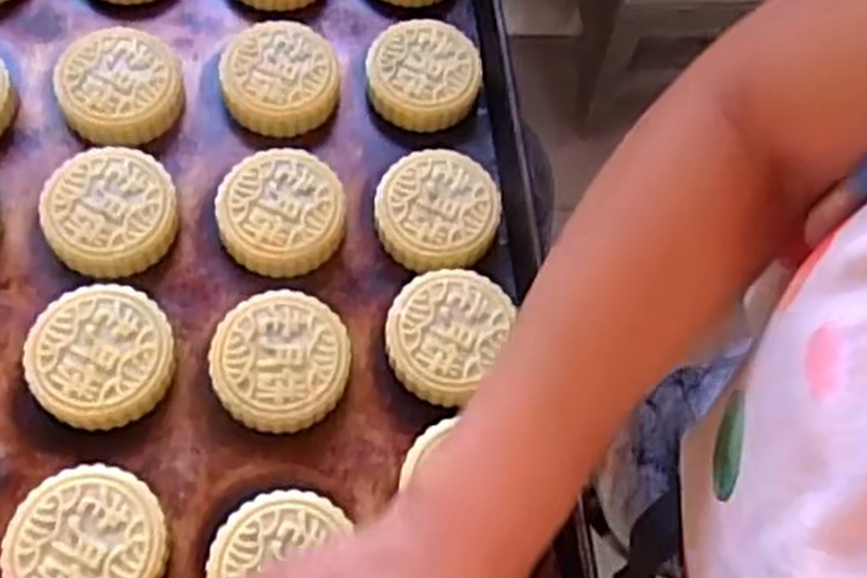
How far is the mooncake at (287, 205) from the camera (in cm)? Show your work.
Opposite edges: (214, 213), (345, 213)
Real size: about 7.5 cm
Apparent size = 345 - 214 = 131 px
Focal length: about 940 px
Distance = focal length * real size / apparent size = 940 * 7.5 / 131 = 53.8 cm
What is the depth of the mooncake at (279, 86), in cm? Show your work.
Opposite edges: (219, 78), (340, 78)
Real size: about 7.5 cm
Apparent size = 340 - 219 = 121 px
Distance = focal length * real size / apparent size = 940 * 7.5 / 121 = 58.3 cm
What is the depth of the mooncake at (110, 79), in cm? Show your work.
Opposite edges: (52, 87), (184, 87)
Real size: about 7.9 cm
Apparent size = 184 - 52 = 132 px
Distance = focal length * real size / apparent size = 940 * 7.9 / 132 = 56.3 cm
